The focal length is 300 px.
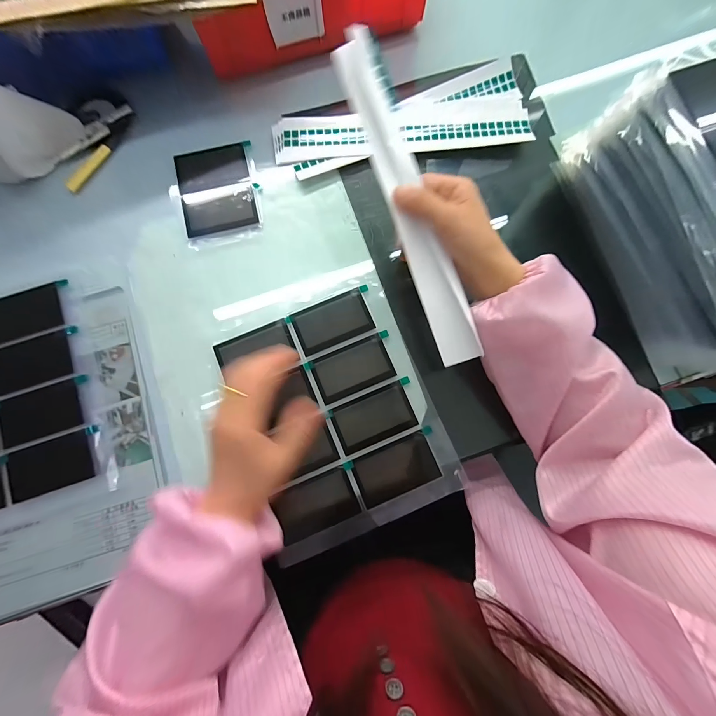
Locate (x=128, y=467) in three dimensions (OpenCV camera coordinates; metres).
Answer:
(-0.242, 0.116, 0.317)

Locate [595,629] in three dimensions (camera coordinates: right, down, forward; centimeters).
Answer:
(14.4, 16.5, 18.2)

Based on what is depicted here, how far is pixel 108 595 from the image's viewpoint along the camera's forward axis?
26.3cm

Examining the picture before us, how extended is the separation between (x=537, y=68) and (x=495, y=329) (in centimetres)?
90.0

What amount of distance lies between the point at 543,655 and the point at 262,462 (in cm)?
21.9

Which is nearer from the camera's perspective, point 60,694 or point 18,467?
point 60,694

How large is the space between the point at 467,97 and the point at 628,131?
0.202m

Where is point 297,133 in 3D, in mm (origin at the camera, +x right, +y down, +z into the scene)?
(-75, -279, 373)

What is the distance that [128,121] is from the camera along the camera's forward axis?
1.247 ft

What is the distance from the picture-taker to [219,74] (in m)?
0.376

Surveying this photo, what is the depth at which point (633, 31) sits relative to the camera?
59.2 cm

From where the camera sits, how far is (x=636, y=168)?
0.884ft

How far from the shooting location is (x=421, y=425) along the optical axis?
0.323 meters

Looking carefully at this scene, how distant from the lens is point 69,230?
14.36 inches

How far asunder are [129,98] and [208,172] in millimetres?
145

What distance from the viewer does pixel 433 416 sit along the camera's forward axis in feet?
1.068

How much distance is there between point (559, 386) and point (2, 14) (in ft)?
1.934

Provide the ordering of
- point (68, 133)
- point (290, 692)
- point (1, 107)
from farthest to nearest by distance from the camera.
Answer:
point (68, 133), point (1, 107), point (290, 692)

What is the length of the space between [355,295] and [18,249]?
0.401m

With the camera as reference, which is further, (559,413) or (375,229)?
(375,229)

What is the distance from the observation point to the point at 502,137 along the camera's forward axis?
0.370m

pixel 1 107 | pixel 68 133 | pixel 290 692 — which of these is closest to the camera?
pixel 290 692
